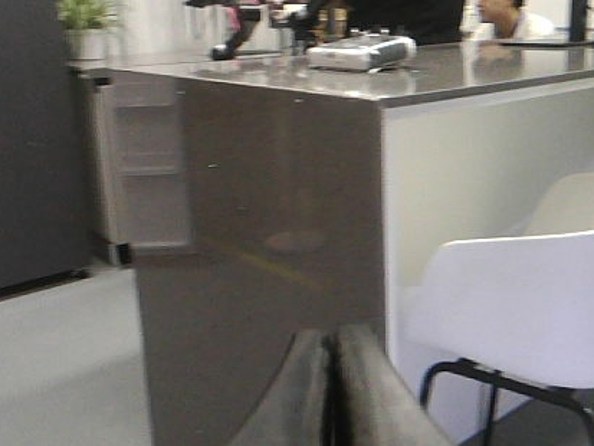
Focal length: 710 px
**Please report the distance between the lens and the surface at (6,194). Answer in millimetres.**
That's 2693 millimetres.

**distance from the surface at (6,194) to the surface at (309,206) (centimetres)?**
I'd say 194.7 centimetres.

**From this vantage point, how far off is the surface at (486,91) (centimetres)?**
Roughly 100.7 centimetres.

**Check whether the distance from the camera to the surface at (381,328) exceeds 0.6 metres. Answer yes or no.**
Yes

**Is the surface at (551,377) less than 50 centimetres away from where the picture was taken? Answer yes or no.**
No

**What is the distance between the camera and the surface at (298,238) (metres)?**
Roughly 1.123 metres from the viewpoint.

